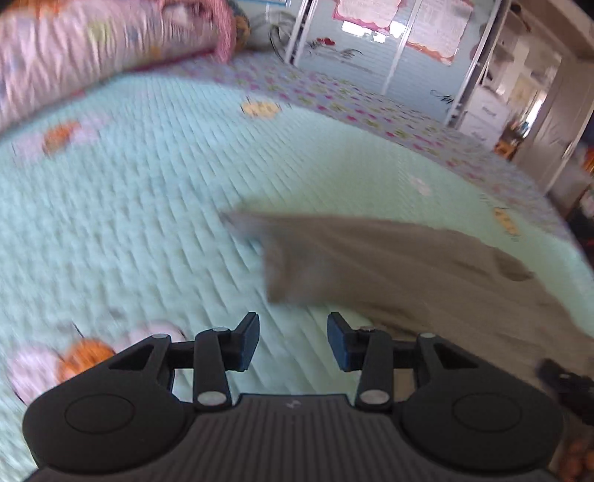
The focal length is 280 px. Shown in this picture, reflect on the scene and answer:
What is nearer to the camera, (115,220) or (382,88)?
(115,220)

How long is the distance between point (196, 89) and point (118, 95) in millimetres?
176

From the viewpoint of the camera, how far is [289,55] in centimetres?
168.1

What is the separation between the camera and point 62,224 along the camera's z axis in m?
0.203

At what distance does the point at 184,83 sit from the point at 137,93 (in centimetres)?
12.1

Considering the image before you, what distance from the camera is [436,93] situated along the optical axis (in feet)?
5.327

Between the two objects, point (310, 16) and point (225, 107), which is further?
point (310, 16)

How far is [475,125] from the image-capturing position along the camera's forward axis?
163.6cm

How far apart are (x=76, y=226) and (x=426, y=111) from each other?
2237 mm

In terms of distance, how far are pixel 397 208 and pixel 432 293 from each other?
0.149 meters

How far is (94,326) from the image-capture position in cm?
15.8

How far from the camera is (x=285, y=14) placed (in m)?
1.450

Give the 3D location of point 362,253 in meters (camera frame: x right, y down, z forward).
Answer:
(0.069, 0.003, 0.266)

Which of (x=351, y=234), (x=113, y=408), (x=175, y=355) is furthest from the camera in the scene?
(x=351, y=234)

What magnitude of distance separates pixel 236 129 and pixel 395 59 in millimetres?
1835

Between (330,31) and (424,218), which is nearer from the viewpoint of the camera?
(424,218)

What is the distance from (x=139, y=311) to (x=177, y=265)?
0.172 ft

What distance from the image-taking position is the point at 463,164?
0.669 m

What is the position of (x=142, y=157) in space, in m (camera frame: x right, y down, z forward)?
(-0.192, -0.120, 0.303)

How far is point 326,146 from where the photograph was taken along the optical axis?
0.439 metres

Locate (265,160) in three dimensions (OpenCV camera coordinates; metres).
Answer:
(-0.036, -0.122, 0.358)

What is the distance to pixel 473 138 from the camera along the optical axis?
5.580ft

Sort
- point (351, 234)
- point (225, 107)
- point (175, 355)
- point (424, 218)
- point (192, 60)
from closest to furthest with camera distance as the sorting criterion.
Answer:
1. point (175, 355)
2. point (351, 234)
3. point (424, 218)
4. point (225, 107)
5. point (192, 60)
